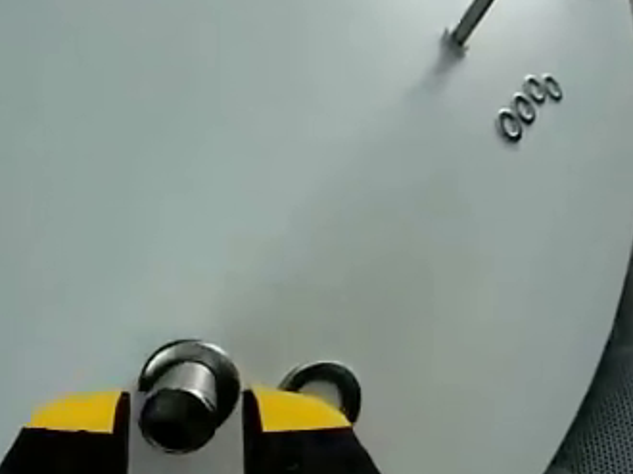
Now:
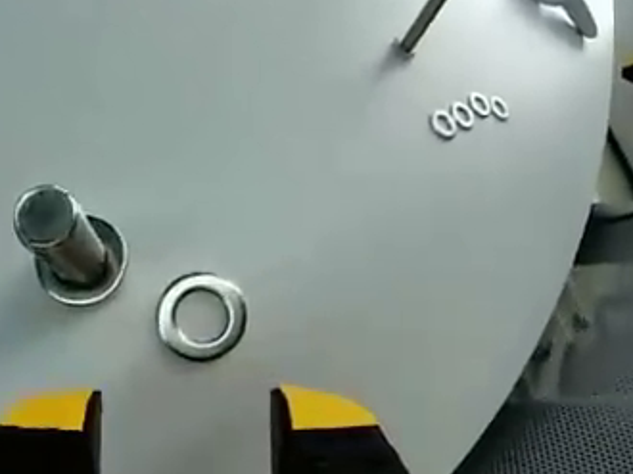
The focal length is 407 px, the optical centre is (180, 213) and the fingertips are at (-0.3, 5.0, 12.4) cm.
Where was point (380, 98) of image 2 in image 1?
[444, 106]
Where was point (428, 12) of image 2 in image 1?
[482, 3]
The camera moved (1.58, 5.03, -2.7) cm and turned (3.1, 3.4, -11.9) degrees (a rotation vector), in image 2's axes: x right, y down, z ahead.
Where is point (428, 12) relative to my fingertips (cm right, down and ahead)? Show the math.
In image 1: (482, 3)
Lens distortion: too large to triangulate
Estimated depth ≈ 18.2 cm
Right of the camera ≈ 14.4 cm
Down from the camera ≈ -11.6 cm
From the fingertips = (right, down, depth) − fingertips = (14.4, -11.6, 18.2) − (-0.3, 5.0, 12.4) = (14.7, -16.6, 5.8) cm
If I closed now, would that point be between the fingertips? no
